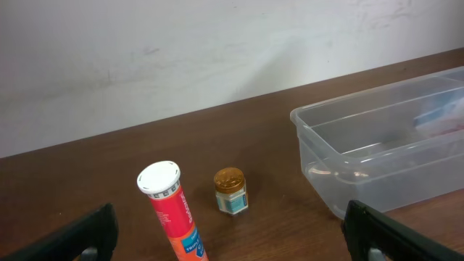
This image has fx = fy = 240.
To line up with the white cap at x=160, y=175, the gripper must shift left.
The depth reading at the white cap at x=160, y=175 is eighteen centimetres.
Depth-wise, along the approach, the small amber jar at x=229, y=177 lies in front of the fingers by seventeen centimetres.
